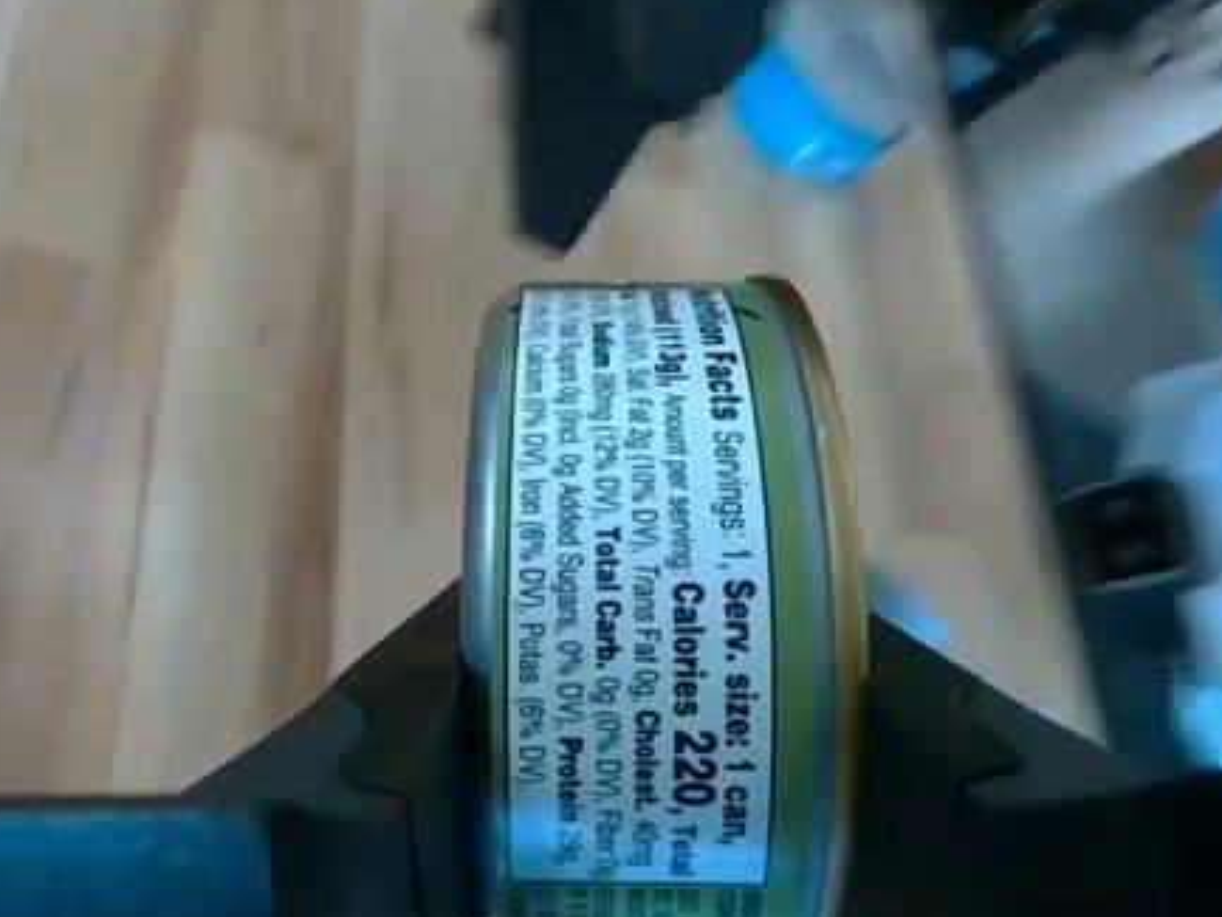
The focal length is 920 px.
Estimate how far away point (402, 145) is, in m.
0.274
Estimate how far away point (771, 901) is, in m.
0.078
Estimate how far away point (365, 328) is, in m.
0.244
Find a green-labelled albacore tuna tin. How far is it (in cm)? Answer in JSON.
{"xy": [664, 565], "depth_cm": 7.8}
